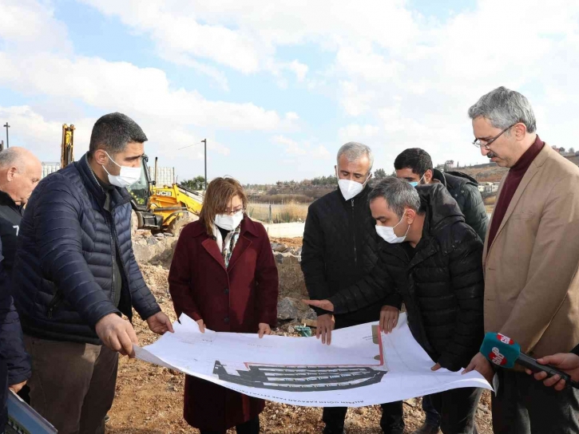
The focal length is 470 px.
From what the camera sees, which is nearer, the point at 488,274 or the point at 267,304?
the point at 488,274

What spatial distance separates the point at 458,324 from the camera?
241 centimetres

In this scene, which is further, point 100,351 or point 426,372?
point 100,351

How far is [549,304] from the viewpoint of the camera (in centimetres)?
201

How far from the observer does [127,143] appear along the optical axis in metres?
2.51

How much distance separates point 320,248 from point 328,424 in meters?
1.31

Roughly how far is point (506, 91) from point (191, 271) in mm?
2121

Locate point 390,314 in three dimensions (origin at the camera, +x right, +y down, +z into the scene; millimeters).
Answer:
(626, 609, 2897)

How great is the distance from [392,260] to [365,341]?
52 cm

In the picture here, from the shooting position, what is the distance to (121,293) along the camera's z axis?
8.97 feet

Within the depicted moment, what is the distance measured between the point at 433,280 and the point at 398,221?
1.19 feet

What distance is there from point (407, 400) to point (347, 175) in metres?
2.38

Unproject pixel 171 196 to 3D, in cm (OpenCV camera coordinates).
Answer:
(-461, -79, 1814)

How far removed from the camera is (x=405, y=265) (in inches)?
109

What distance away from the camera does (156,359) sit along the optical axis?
5.95 feet

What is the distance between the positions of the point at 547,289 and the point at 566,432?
717mm

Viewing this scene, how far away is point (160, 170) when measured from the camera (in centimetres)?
4237

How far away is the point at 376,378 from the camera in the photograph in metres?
2.08

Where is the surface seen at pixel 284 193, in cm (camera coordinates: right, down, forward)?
(-57, -279, 5519)

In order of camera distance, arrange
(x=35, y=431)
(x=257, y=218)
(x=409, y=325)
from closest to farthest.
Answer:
1. (x=35, y=431)
2. (x=409, y=325)
3. (x=257, y=218)

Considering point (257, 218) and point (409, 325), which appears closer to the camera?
point (409, 325)

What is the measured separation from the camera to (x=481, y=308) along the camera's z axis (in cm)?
239

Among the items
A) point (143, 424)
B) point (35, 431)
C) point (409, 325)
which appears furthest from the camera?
point (143, 424)
